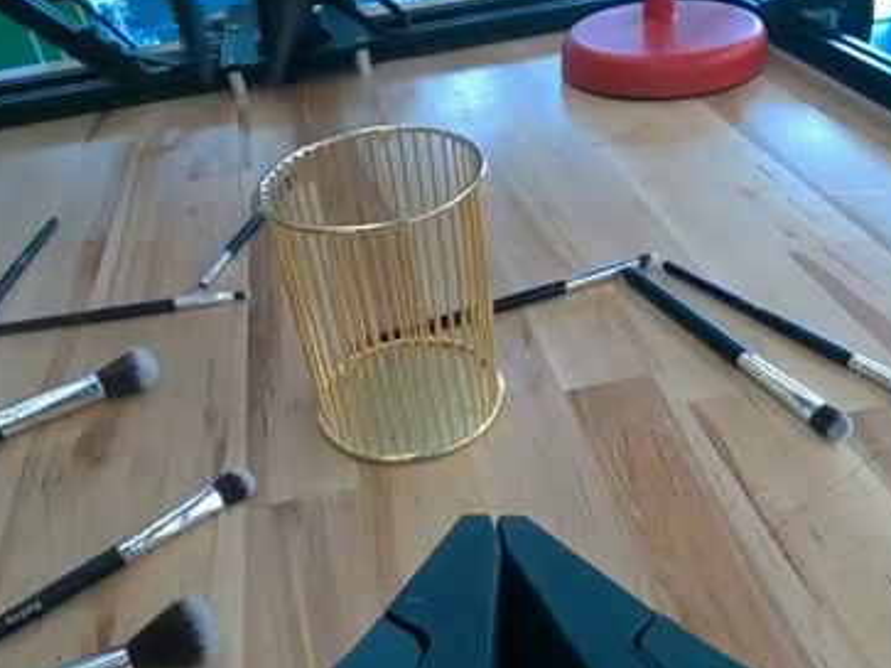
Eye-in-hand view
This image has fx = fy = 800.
Ignore everything else; how wide is the basket seen at (379,288)?
7.1 centimetres.
Estimate the physical length of the basket seen at (379,288) from the picture.
12.9 centimetres.
Say the depth of the basket seen at (379,288).
26.7 centimetres.
